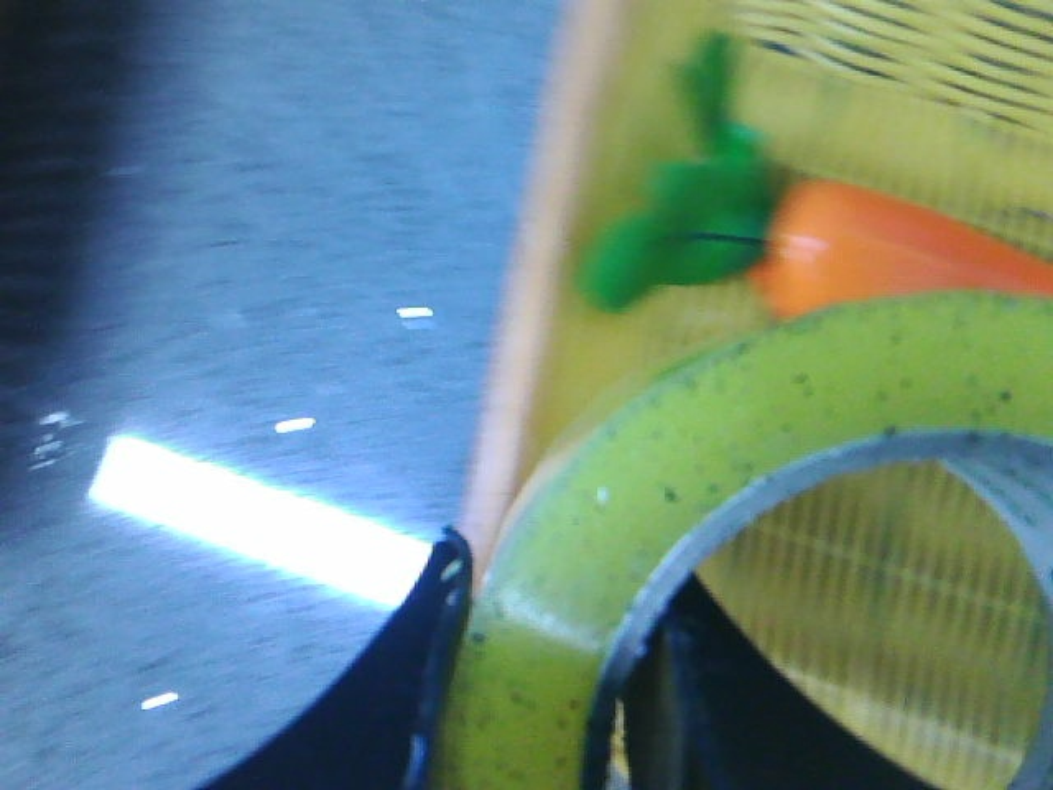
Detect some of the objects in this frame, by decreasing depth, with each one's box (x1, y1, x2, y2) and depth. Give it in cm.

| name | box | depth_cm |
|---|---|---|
| yellow plastic basket | [462, 0, 1053, 790] | 23.9 |
| orange toy carrot | [749, 181, 1053, 318] | 20.7 |

